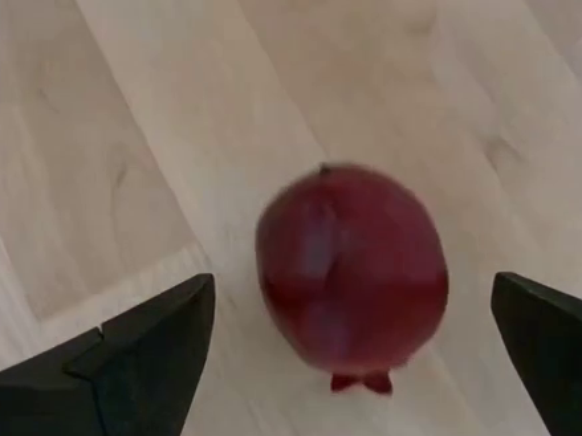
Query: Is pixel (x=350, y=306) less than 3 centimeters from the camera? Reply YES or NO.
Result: NO
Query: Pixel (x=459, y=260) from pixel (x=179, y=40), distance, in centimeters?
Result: I get 11.2 centimeters.
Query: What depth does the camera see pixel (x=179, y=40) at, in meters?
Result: Close to 0.140 meters.
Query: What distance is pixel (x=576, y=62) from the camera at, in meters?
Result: I'd say 0.146 meters.
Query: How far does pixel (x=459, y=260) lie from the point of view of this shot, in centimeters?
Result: The camera is 12.8 centimeters from pixel (x=459, y=260).
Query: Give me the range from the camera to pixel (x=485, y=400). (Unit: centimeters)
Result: Depth: 11.9 centimeters.
